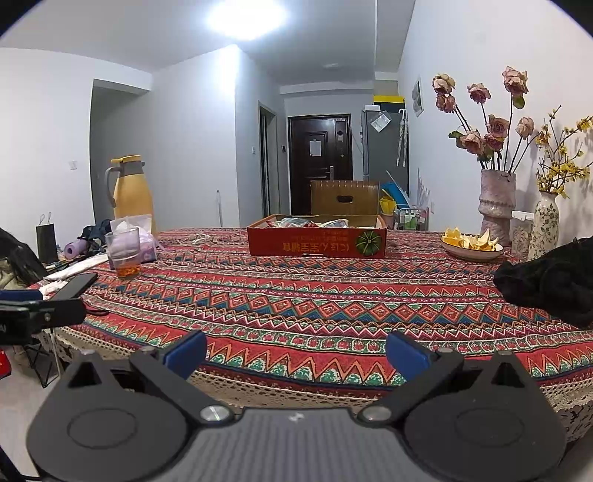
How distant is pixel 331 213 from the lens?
5.015 ft

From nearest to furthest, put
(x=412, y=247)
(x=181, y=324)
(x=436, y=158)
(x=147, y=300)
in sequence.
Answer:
(x=181, y=324) → (x=147, y=300) → (x=412, y=247) → (x=436, y=158)

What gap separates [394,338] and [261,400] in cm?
18.0

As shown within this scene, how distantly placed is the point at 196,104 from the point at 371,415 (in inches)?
143.69

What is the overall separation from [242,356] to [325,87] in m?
5.057

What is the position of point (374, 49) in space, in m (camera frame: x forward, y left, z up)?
(2.643, -0.989, 2.840)

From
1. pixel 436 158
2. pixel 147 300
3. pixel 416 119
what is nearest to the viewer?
pixel 147 300

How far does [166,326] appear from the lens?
13.70 inches

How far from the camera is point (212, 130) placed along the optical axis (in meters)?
2.884

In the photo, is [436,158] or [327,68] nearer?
[436,158]

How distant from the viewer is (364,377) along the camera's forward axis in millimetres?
249

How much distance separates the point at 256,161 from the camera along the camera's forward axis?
11.716ft

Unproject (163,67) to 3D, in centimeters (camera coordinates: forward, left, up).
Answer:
(271.2, 184.4, 275.6)

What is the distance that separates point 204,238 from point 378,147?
2.789 metres

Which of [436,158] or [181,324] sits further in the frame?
[436,158]

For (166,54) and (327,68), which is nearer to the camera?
(166,54)

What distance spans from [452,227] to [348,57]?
3.085 meters

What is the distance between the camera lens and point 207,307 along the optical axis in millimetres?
409

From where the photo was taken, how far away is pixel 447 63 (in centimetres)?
114.6

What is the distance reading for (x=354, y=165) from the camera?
4723mm

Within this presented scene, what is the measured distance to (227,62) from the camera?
8.419ft

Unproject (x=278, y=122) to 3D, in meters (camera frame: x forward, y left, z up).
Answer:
(4.307, 0.341, 2.518)

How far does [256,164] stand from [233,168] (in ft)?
2.194
